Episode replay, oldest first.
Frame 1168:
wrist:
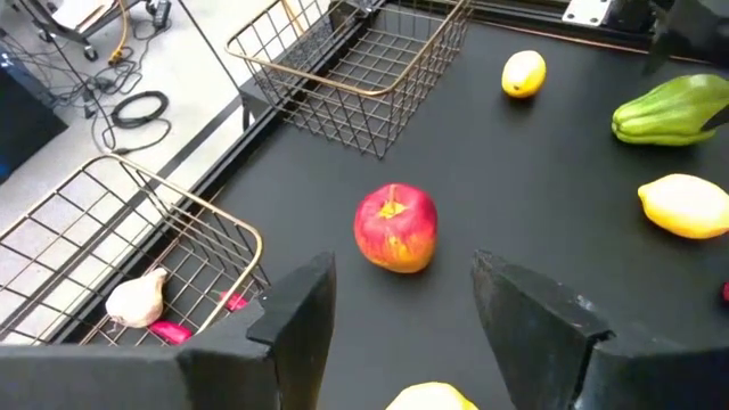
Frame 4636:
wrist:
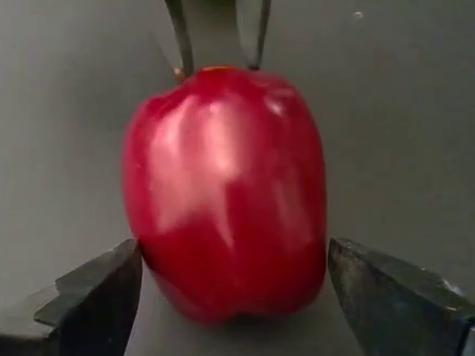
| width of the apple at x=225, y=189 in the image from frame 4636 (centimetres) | 6.5 |
